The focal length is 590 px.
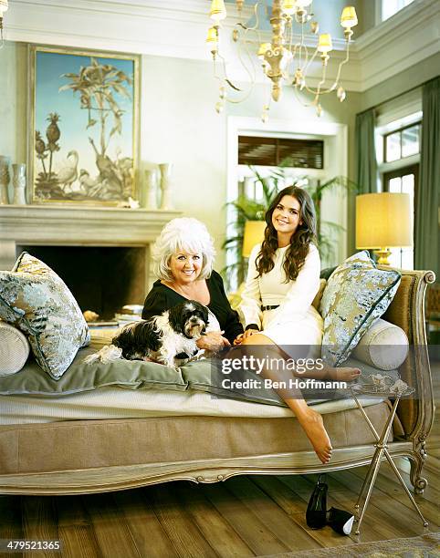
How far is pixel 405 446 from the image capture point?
7.70 feet

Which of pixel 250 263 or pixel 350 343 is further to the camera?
pixel 250 263

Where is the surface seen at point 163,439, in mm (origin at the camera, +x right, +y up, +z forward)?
(-201, -575, 2102)

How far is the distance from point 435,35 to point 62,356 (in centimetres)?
469

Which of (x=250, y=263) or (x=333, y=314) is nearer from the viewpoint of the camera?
(x=333, y=314)

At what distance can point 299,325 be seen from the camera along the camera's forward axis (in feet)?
8.07

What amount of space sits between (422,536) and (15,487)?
1.37 m

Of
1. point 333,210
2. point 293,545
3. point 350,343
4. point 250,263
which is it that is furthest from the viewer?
point 333,210

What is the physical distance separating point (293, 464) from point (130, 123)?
4.27 m

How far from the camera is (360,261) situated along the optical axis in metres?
2.57

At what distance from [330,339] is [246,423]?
489 millimetres

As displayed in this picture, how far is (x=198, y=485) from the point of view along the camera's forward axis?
245cm

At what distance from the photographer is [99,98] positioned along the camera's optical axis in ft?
18.4

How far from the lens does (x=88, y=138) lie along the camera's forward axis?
18.3 ft

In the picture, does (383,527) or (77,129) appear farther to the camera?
(77,129)

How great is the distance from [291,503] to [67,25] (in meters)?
4.85

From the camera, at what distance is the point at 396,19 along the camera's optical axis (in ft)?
18.1

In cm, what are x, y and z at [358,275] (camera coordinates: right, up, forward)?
(57, 1, 242)

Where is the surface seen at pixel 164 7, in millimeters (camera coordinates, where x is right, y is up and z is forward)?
(-530, 2605, 5617)

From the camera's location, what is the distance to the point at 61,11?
542 cm

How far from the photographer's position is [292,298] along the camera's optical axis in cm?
255

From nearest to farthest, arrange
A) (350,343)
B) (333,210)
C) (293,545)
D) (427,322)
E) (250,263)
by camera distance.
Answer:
(293,545) → (350,343) → (250,263) → (427,322) → (333,210)

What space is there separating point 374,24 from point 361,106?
0.84 meters
